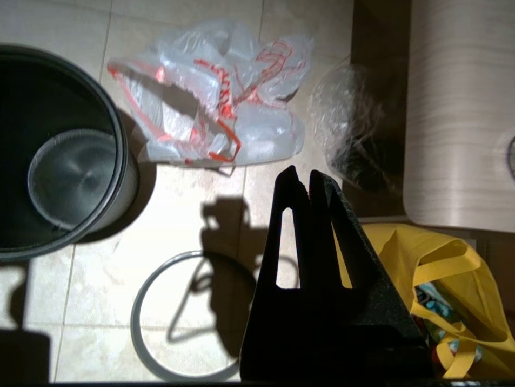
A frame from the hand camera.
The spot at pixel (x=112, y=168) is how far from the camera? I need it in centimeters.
About 67.9 centimetres.
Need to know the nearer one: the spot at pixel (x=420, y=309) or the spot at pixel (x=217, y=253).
The spot at pixel (x=420, y=309).
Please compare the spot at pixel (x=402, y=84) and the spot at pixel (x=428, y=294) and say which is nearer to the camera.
The spot at pixel (x=428, y=294).
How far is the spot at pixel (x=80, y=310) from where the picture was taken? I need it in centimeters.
About 65.9 centimetres.
